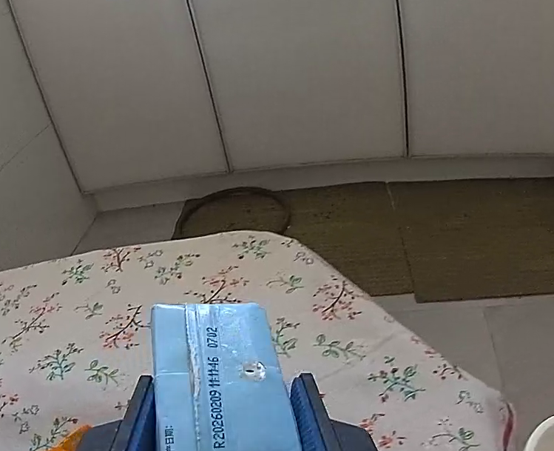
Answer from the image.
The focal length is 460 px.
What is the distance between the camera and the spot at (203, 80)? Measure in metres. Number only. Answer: 0.916
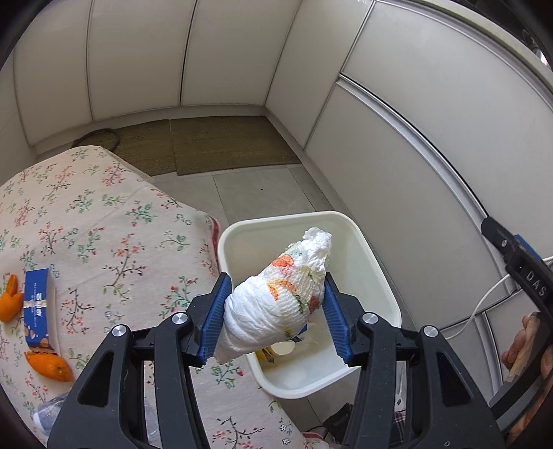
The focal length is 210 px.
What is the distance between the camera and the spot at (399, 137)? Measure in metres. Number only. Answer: 0.411
